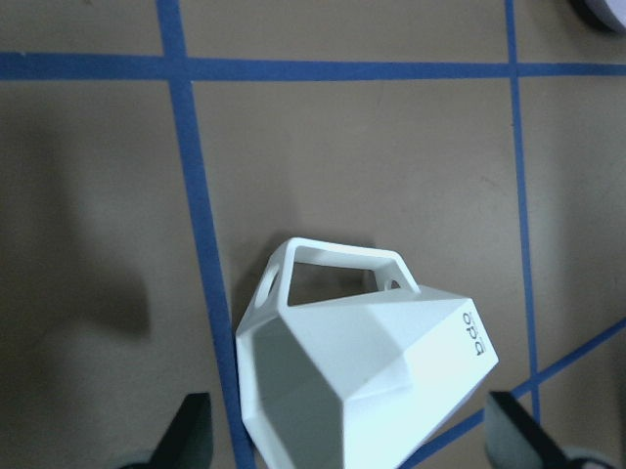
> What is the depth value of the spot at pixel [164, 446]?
113 millimetres
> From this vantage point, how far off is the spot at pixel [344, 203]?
245 millimetres
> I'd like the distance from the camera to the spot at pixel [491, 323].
323 millimetres
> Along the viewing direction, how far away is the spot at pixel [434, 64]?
278 millimetres
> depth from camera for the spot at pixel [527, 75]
332 millimetres
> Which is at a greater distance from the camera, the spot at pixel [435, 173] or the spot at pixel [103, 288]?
the spot at pixel [435, 173]
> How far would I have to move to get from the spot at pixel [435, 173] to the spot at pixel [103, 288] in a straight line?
199 millimetres
